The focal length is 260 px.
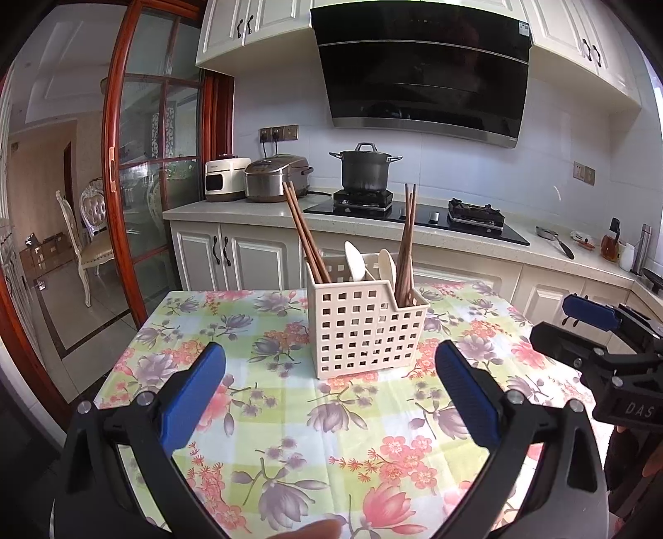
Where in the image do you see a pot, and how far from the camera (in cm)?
(365, 170), 91.2 cm

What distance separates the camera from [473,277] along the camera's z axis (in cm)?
71.3

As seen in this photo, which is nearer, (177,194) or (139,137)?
(139,137)

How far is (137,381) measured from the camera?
0.275 meters

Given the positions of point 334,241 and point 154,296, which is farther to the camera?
point 154,296

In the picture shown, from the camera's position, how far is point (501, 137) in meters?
0.851

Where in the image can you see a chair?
(90,248)

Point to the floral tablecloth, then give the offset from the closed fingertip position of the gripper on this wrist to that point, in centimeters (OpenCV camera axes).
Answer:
(290, 415), offset (-4.7, 13.5, 13.9)

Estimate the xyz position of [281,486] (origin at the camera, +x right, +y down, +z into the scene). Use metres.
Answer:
(-0.048, 0.211, 0.183)

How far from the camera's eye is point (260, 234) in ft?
3.029

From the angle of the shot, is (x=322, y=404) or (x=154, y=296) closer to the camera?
(x=322, y=404)

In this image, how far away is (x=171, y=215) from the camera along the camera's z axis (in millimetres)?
1058

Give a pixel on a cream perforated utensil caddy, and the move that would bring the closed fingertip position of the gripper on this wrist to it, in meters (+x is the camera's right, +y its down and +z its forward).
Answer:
[367,330], offset (0.045, 0.034, 0.171)

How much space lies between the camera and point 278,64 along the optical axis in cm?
110.8

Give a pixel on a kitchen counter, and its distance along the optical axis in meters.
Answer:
[249,212], 0.925 meters

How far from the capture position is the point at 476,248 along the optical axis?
654 millimetres

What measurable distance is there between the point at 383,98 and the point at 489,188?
2.219 feet

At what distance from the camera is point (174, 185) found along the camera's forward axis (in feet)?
4.150

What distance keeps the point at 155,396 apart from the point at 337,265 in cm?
29.1

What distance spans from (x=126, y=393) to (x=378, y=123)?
4.244 feet

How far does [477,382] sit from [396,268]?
0.948 ft

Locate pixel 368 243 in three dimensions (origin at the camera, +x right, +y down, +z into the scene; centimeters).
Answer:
(11.8, -9.1, 79.0)

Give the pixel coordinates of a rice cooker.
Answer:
(276, 178)
